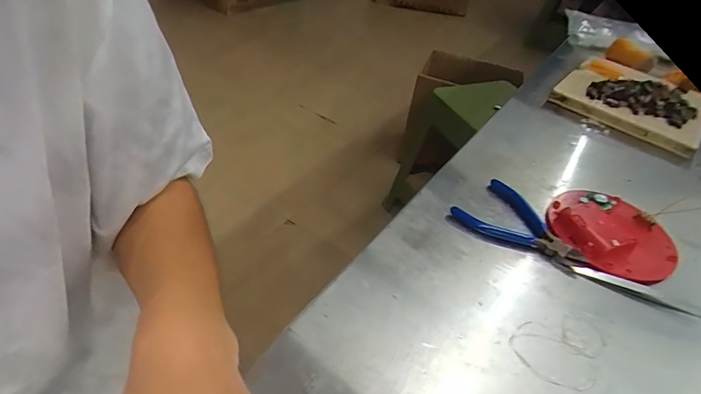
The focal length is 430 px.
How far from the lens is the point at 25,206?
0.21m

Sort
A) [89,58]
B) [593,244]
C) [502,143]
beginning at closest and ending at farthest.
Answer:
[89,58] < [593,244] < [502,143]

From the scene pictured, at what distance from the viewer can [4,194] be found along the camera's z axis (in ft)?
0.65

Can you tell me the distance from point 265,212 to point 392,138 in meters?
0.52

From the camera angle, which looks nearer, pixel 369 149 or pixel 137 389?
pixel 137 389

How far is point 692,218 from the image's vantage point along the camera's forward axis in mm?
552

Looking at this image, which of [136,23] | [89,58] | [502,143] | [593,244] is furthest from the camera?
[502,143]

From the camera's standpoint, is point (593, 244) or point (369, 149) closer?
point (593, 244)

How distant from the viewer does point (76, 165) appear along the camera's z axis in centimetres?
23.9

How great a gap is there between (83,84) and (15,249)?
9.0 centimetres

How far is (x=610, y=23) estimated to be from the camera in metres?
0.89

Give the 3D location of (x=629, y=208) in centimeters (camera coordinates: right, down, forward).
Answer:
(29.3, 1.3, 45.0)

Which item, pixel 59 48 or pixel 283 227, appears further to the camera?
pixel 283 227

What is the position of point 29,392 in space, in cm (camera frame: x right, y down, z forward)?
(-19.6, 12.0, 26.2)

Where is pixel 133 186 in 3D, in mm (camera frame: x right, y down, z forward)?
(-146, -7, 289)

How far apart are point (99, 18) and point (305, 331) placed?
608mm

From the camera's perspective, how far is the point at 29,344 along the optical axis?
0.25 meters

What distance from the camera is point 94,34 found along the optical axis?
0.21m

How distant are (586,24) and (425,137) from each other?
1.563ft

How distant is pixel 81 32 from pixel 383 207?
1.20 metres

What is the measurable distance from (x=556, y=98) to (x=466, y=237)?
33.9 centimetres

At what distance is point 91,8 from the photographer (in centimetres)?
20.2

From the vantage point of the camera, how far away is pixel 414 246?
1.314ft
